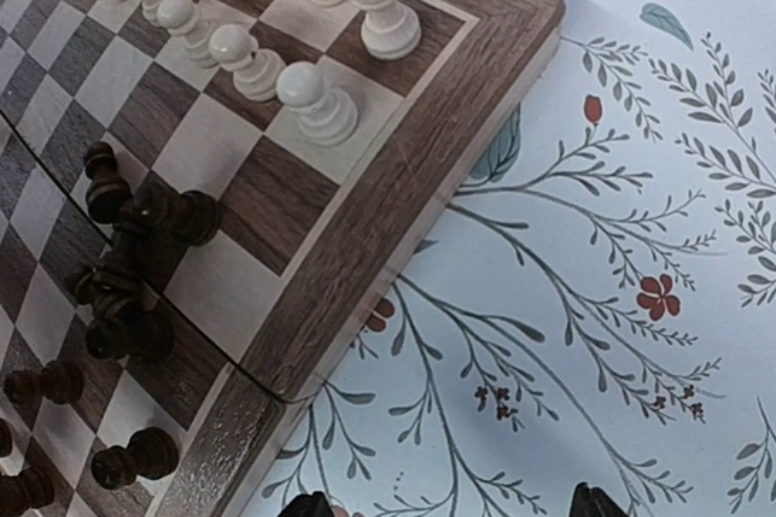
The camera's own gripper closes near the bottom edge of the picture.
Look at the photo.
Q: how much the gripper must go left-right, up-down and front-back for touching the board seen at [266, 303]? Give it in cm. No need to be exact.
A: left by 5, then up by 3, then forward by 5
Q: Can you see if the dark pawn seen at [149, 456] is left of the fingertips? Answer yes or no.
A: yes
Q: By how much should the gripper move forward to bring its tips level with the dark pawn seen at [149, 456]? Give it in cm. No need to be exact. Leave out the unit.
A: 2
